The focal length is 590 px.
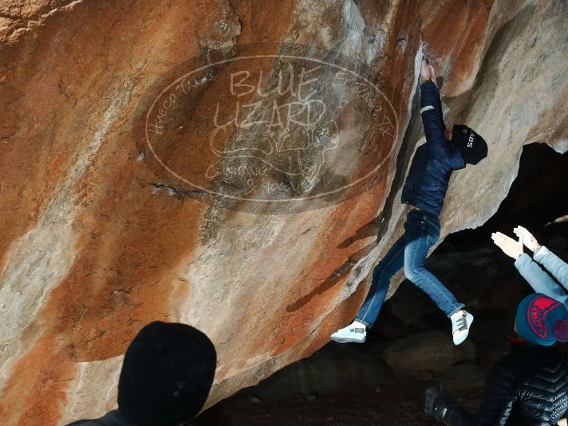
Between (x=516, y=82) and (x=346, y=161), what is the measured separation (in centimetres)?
173

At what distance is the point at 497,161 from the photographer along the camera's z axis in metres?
5.11

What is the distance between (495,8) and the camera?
12.7 feet

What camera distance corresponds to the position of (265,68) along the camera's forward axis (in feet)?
10.3

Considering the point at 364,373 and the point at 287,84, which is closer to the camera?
the point at 287,84

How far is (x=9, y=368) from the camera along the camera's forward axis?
140 inches

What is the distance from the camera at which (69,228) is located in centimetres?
323

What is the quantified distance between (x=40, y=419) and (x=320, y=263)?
2.22 metres

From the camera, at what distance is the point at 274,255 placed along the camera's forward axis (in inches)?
160

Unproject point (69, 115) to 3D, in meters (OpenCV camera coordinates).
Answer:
(-1.05, -0.48, 2.87)

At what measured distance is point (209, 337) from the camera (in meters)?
4.24

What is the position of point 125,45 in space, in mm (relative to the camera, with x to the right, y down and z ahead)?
(-761, -807, 2814)

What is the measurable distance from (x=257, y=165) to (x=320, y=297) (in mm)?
1604

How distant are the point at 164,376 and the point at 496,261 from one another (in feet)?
20.5

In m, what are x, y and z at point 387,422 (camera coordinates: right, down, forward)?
(1.06, 2.15, 6.07)

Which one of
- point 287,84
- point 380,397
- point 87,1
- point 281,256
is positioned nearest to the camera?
point 87,1

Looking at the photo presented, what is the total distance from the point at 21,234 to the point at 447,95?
9.29ft

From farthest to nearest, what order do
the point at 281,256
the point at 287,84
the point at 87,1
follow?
the point at 281,256 > the point at 287,84 > the point at 87,1

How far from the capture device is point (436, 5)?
3589 millimetres

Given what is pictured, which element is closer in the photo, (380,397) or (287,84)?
(287,84)

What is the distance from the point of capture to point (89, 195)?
318 centimetres

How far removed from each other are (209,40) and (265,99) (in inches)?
18.5
